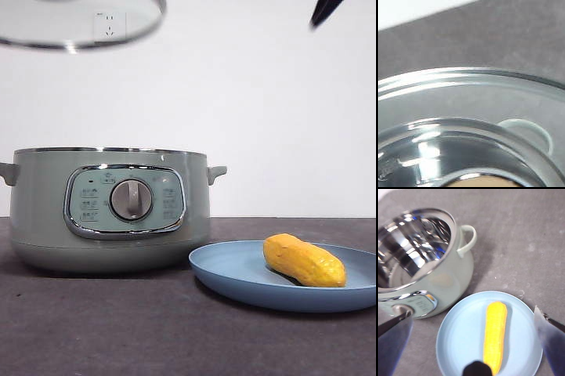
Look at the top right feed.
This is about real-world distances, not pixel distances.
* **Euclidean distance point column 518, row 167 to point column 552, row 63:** 0.534 m.
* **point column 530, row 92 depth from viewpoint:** 0.193 m.
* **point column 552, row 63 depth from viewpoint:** 0.688 m.
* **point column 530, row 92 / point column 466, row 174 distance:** 0.096 m.
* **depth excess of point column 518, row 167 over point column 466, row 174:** 0.071 m.
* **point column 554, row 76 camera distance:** 0.663 m.
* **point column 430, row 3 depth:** 0.793 m.
